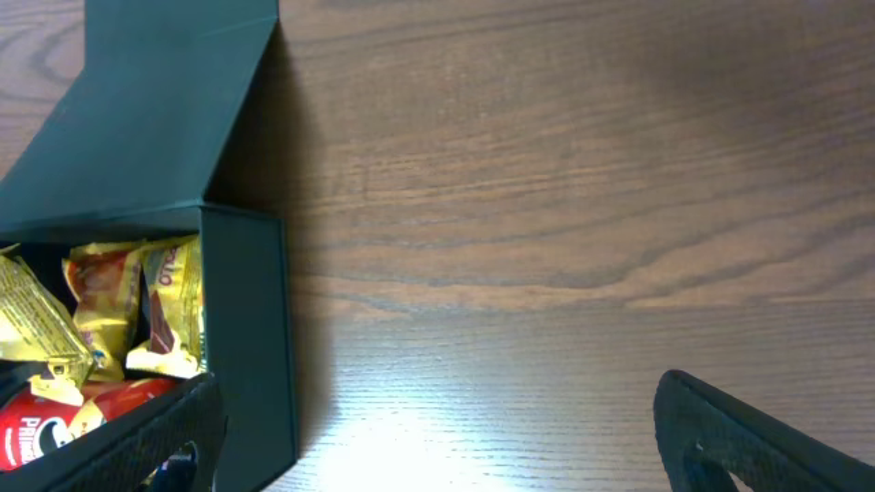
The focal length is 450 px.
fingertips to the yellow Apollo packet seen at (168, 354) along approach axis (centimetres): 17.5
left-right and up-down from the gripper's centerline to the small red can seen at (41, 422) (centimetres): left: 26.1 and down: 15.9
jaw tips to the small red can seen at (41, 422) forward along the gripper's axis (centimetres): 14.3
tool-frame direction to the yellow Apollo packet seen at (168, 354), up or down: down
